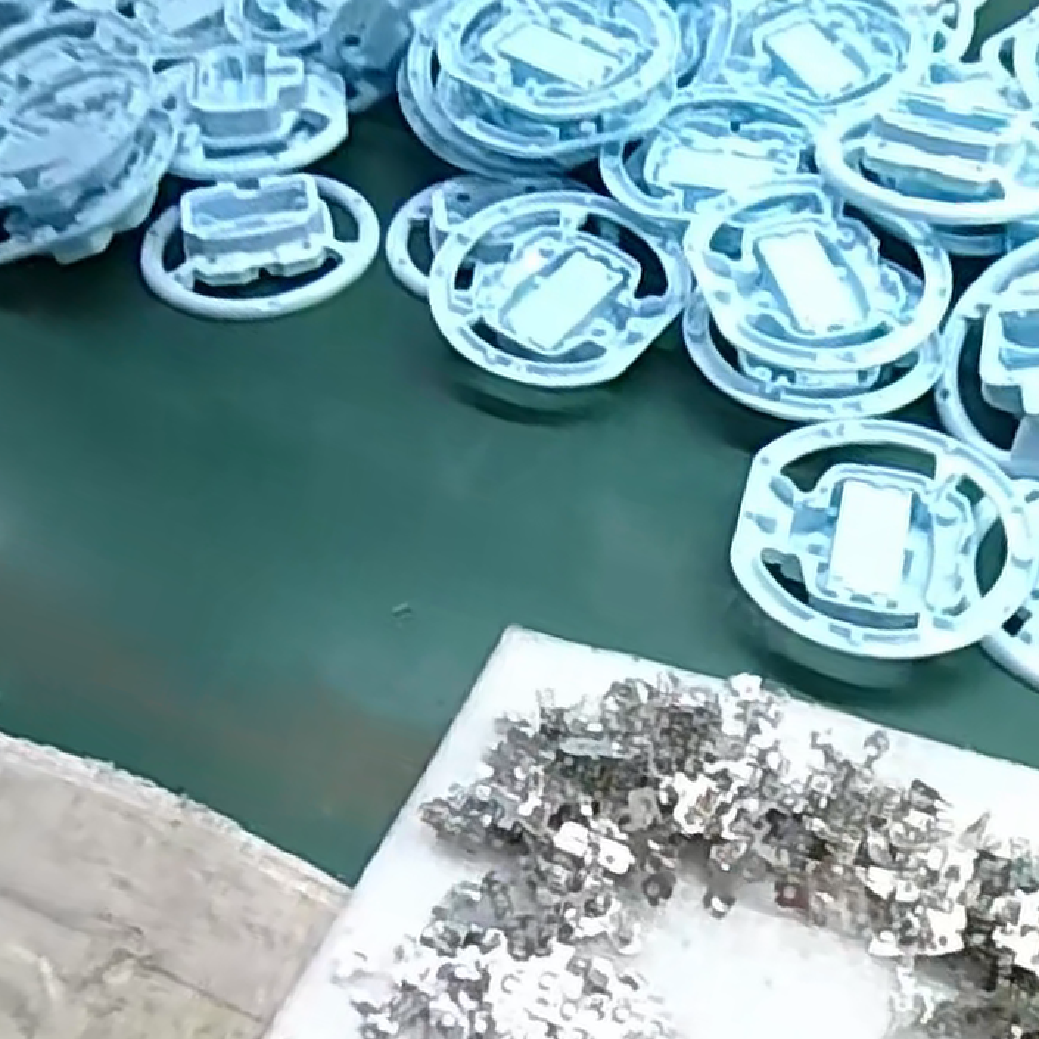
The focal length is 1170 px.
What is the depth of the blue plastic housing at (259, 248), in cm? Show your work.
Edges: (139, 265), (380, 235)
Actual size ~ 10.7 cm
Size in pixels = sqrt((380 - 139)**2 + (265 - 235)**2) = 243 px
Depth = focal length * actual size / size in pixels = 1170 * 10.7 / 243 = 51.5 cm
